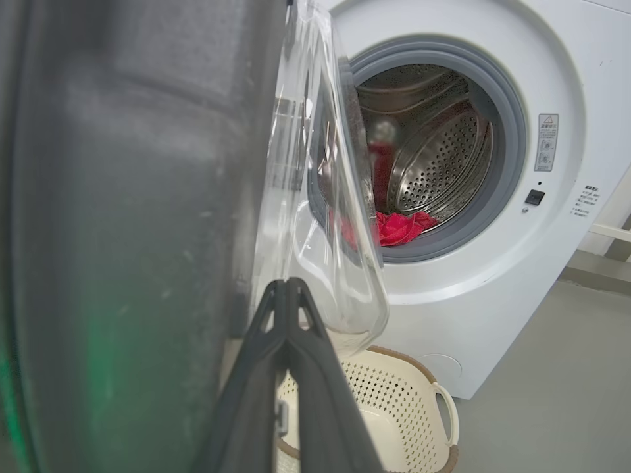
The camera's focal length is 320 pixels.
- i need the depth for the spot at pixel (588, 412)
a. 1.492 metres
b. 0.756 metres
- b. 0.756 metres
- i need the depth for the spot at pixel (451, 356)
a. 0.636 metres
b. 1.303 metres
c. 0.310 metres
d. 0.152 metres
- a. 0.636 metres
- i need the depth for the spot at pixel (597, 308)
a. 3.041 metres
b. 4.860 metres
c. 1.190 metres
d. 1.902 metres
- c. 1.190 metres
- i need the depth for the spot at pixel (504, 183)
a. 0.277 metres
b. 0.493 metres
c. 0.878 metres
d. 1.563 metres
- b. 0.493 metres
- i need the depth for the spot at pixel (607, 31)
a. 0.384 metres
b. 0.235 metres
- a. 0.384 metres
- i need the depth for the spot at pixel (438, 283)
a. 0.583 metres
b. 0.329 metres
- a. 0.583 metres
